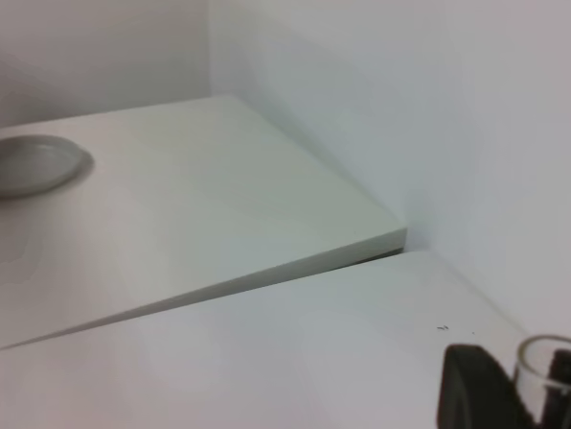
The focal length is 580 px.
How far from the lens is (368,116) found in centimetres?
83.2

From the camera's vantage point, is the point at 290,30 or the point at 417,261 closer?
the point at 417,261

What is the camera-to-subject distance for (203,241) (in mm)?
764

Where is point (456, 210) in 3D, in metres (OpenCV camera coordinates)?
(0.203, -0.004, 0.696)

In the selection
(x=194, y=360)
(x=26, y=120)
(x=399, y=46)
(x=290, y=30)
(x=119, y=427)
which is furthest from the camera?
(x=26, y=120)

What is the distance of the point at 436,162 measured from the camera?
0.712 metres

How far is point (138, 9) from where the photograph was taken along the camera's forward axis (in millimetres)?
1246

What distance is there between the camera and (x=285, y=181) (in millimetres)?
915

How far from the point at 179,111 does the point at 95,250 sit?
47.5 cm

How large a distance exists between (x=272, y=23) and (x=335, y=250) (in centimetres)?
48.0

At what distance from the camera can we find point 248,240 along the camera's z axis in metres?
0.770

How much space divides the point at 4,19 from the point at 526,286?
1062 mm

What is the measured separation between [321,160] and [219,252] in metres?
0.327

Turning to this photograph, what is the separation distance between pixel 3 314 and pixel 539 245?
1.853ft

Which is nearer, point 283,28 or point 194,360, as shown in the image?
point 194,360

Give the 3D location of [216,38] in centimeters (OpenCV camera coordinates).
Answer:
(-15.3, -39.1, 132.2)

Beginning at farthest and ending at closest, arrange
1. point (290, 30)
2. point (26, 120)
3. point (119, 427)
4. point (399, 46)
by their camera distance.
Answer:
point (26, 120) → point (290, 30) → point (399, 46) → point (119, 427)

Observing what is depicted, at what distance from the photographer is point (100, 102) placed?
131.3 cm

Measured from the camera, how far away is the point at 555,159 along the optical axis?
545 mm

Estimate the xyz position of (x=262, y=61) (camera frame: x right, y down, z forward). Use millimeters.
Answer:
(-45, -290, 1125)

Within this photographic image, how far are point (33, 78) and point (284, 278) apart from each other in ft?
2.654

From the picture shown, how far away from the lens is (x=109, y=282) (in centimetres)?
68.3

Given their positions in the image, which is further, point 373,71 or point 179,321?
point 373,71
